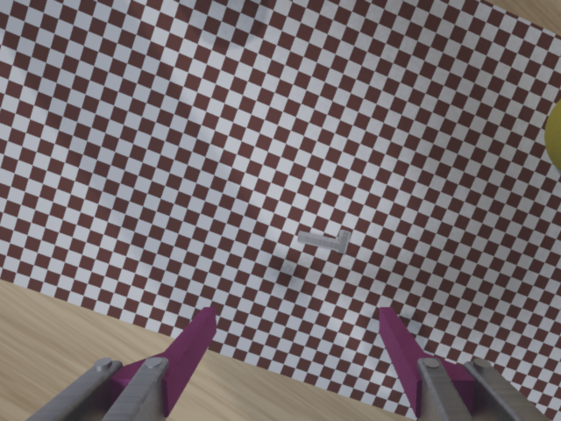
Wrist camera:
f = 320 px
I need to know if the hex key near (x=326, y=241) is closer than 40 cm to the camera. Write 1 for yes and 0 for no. 1
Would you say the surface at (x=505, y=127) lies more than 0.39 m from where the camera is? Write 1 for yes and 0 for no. 0
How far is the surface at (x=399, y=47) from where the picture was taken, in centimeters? 21.7 cm
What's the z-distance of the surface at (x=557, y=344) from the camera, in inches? 9.4 in
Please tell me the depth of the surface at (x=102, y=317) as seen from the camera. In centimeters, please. 25.5 cm
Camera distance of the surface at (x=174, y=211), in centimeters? 24.0 cm
